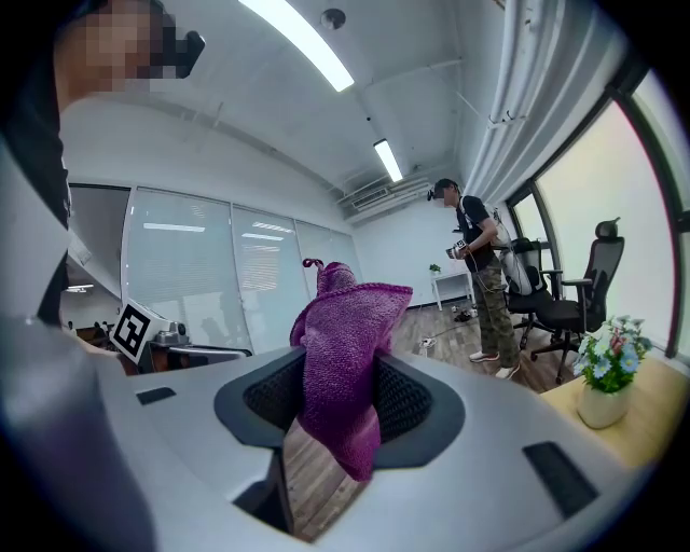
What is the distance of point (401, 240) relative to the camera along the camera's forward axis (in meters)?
4.10

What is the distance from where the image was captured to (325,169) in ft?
9.94

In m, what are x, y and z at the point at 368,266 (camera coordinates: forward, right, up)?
(4.575, 0.781, 0.134)

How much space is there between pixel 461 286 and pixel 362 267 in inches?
104.46

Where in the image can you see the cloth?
(342, 346)

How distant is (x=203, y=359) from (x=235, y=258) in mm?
1872

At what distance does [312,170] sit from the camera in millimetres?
3123

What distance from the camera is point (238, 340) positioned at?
148.9cm

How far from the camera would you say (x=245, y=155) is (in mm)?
1974

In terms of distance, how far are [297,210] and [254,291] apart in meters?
1.67

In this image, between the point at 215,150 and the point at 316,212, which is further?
the point at 316,212

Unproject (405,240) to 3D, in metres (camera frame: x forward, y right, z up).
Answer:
(4.044, 1.701, 0.798)

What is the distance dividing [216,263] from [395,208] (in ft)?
13.73

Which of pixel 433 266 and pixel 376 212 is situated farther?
pixel 376 212

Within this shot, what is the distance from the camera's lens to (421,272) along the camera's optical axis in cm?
387.9

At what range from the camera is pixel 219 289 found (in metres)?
1.46

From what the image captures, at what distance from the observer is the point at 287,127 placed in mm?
1892

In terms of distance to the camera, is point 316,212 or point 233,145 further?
point 316,212
